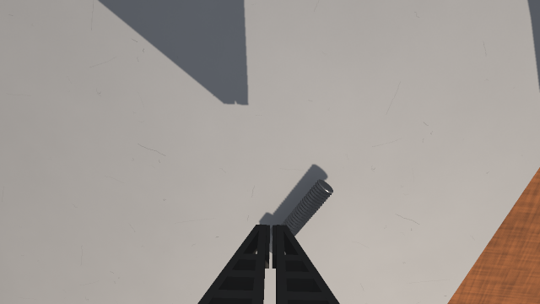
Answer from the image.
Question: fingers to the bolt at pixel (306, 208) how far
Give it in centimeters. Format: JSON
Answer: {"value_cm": 6.0}

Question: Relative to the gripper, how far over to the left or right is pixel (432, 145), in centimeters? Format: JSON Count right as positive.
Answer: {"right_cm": 9.5}

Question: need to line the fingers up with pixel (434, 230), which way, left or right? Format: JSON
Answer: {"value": "right"}

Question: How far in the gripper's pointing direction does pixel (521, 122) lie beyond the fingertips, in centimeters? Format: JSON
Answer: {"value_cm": 6.1}

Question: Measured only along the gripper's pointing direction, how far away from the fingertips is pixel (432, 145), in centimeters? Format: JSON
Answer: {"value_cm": 6.3}

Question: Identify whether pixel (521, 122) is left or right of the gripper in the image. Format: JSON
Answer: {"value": "right"}

